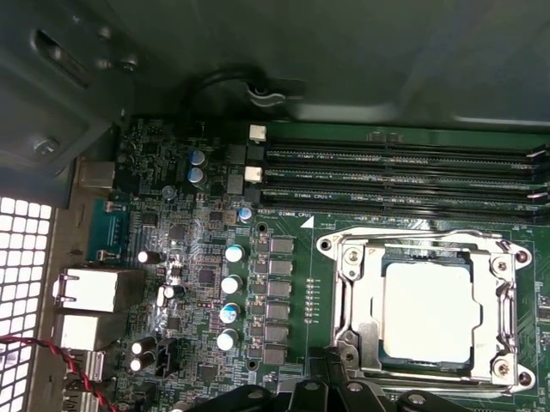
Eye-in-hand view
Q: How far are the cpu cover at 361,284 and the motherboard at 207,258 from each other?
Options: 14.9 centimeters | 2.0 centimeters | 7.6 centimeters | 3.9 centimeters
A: 7.6 centimeters
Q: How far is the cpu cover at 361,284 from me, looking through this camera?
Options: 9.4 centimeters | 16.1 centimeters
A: 16.1 centimeters
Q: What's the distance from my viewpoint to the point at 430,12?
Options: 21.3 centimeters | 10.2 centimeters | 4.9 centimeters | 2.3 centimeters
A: 10.2 centimeters
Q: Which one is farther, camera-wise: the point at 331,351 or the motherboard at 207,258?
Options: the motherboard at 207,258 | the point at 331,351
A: the motherboard at 207,258
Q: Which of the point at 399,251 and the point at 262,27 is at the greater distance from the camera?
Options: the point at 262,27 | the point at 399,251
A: the point at 399,251
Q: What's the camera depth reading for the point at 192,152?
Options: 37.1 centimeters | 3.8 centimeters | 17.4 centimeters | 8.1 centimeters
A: 17.4 centimeters
